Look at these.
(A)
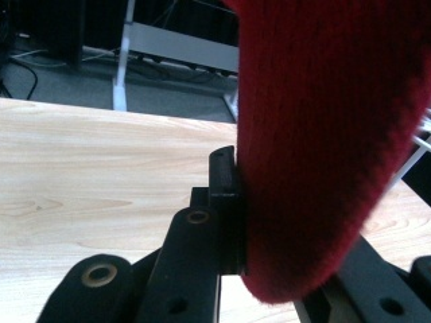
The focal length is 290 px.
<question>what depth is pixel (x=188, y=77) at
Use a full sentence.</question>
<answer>The camera's distance to pixel (x=188, y=77) comes out to 204cm.</answer>
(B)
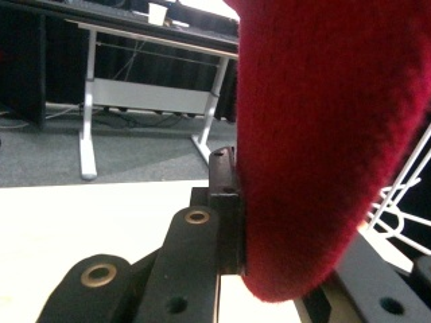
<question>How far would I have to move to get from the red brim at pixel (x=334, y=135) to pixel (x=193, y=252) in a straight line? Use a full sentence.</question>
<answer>The vector from the red brim at pixel (x=334, y=135) to pixel (x=193, y=252) has a length of 4cm.</answer>
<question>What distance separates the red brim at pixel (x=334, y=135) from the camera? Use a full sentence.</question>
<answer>Seen from the camera, the red brim at pixel (x=334, y=135) lies at a depth of 5cm.</answer>
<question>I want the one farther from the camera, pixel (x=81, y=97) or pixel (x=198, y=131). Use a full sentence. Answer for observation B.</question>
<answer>Checking pixel (x=81, y=97) against pixel (x=198, y=131), the farther from the camera turns out to be pixel (x=198, y=131).</answer>
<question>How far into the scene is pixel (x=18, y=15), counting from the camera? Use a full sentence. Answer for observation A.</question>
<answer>Pixel (x=18, y=15) appears at a camera distance of 157cm.</answer>
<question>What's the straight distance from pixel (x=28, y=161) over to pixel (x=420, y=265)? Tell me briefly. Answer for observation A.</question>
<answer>Straight-line distance, pixel (x=28, y=161) to pixel (x=420, y=265): 37cm.</answer>
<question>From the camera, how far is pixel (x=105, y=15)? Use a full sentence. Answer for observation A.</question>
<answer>The depth of pixel (x=105, y=15) is 169cm.</answer>
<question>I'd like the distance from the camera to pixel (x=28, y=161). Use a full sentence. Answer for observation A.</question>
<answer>Seen from the camera, pixel (x=28, y=161) lies at a depth of 33cm.</answer>
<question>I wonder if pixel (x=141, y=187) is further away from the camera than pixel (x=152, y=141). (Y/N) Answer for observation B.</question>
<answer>N</answer>
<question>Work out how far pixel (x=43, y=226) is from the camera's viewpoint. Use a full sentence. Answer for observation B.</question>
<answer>In camera coordinates, pixel (x=43, y=226) has a depth of 39cm.</answer>
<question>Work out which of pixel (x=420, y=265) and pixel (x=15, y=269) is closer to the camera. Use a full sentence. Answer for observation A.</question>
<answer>From the camera's viewpoint, the closer of pixel (x=420, y=265) and pixel (x=15, y=269) is pixel (x=420, y=265).</answer>
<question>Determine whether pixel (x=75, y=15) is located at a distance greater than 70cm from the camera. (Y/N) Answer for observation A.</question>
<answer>Y</answer>
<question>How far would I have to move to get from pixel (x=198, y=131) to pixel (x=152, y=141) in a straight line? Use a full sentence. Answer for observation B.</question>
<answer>Between pixel (x=198, y=131) and pixel (x=152, y=141), the distance is 42cm.</answer>
